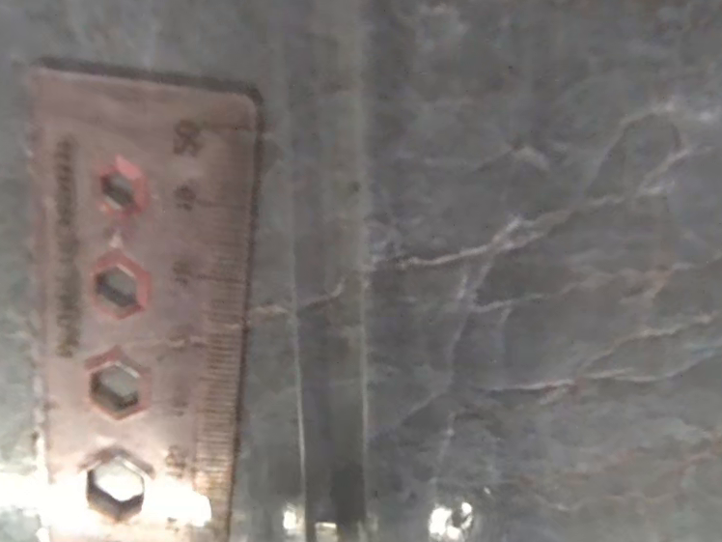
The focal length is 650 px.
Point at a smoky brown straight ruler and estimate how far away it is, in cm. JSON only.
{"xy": [142, 148], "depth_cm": 9.6}
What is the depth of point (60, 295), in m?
0.103
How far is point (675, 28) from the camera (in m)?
0.093
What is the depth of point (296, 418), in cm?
11.0
